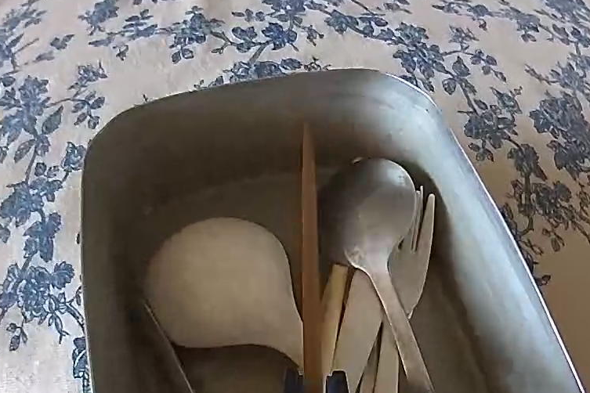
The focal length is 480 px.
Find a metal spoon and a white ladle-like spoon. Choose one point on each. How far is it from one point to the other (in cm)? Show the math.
Metal spoon: at (371, 198), depth ~ 17.7 cm
White ladle-like spoon: at (218, 286), depth ~ 15.8 cm
Gap in the image plane ~ 6.2 cm
Depth gap = 17.7 - 15.8 = 1.9 cm
Total distance = sqrt(gap in the image plane**2 + depth gap**2) = sqrt(6.2**2 + 1.9**2) = 6.5 cm
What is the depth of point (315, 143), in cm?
18.8
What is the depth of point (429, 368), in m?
0.168
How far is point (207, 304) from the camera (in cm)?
15.5
